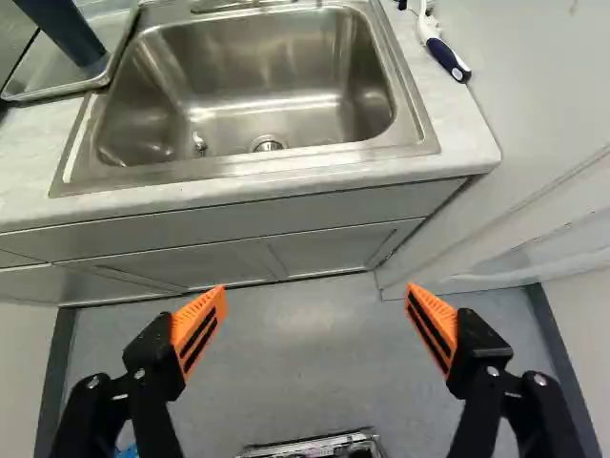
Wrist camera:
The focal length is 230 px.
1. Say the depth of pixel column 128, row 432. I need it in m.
Approx. 0.956 metres.
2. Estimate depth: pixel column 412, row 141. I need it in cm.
Approx. 36.9 centimetres.
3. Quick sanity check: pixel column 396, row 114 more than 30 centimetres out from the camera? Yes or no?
Yes.
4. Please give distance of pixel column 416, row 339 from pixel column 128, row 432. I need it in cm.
Approx. 134.8 centimetres.
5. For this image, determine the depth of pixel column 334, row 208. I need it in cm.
Approx. 43.9 centimetres.
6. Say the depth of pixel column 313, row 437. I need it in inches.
Approx. 37.0 inches.
